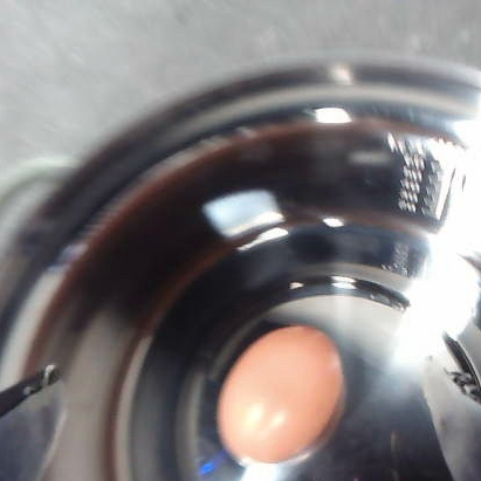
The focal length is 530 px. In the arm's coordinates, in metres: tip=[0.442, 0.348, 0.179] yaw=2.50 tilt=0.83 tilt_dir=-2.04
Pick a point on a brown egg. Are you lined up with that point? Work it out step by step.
Brown egg: pixel (281, 394)
Spot straight below the gripper: (281, 428)
Error right in the image ≈ 0.000 m
Error up in the image ≈ 0.011 m
Image right, in the arm's axes = (cos(yaw), sin(yaw)) = (cos(2.50), sin(2.50)) = (-0.801, 0.598)
Image up, in the arm's axes = (-sin(yaw), cos(yaw)) = (-0.598, -0.801)
Move = error right · image right + error up · image up = 0.000 · (-0.801, 0.598) + 0.011 · (-0.598, -0.801) = (-0.007, -0.009) m
Goal = tip + move = (0.442, 0.348) + (-0.007, -0.009) = (0.435, 0.339) m
Distance to move = √((-0.007)² + (-0.009)²) = 0.011 m
Lined up (within 0.02 m)? 0.011 < 0.02, so yes
